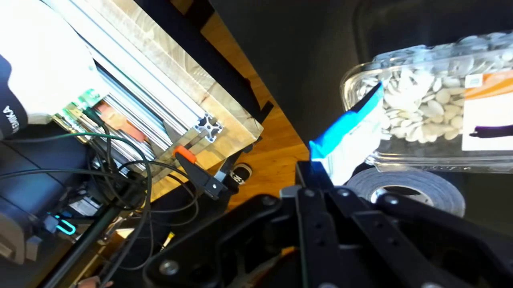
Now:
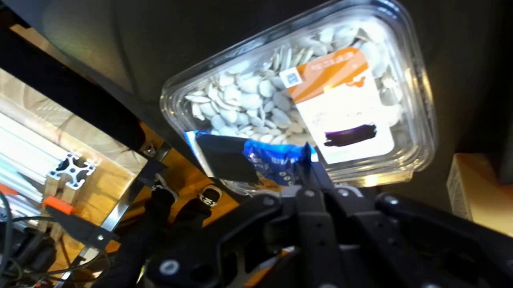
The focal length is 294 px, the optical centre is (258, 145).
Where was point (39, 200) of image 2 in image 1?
[165, 148]
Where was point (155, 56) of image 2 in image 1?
[312, 44]
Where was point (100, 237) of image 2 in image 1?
[214, 186]
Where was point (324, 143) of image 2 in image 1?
[470, 133]
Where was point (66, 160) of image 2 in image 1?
[204, 118]
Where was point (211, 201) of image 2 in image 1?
[240, 179]
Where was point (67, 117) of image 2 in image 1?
[212, 83]
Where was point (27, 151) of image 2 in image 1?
[176, 106]
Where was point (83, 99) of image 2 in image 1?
[222, 69]
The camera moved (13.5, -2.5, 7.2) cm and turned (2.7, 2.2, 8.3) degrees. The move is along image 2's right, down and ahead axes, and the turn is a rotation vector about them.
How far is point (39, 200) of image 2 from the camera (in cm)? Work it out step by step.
Same point in image 1: (165, 148)
Lens distortion: small
Without the rotation = (165, 148) rotated by (-2.7, -2.2, -8.3) degrees = (155, 176)
Parallax in x = 155 - 39 = 116 px
Pixels from centre = 155 - 258 = -103 px
Depth = (focal length · move right - pixels from centre · move ahead) / parallax = (294 · 13.5 - (-103) · 7.2) / 116 = (3969 - (-741.6)) / 116 = 4710.6 / 116 = 40.6 cm
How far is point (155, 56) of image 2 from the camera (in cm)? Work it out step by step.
Same point in image 1: (312, 44)
Lens distortion: small
Without the rotation = (312, 44) rotated by (-2.7, -2.2, -8.3) degrees = (286, 54)
Parallax in x = 286 - 155 = 131 px
Pixels from centre = 286 - 258 = 28 px
Depth = (focal length · move right - pixels from centre · move ahead) / parallax = (294 · 13.5 - 28 · 7.2) / 131 = (3969 - 201.6) / 131 = 3767.4 / 131 = 28.8 cm
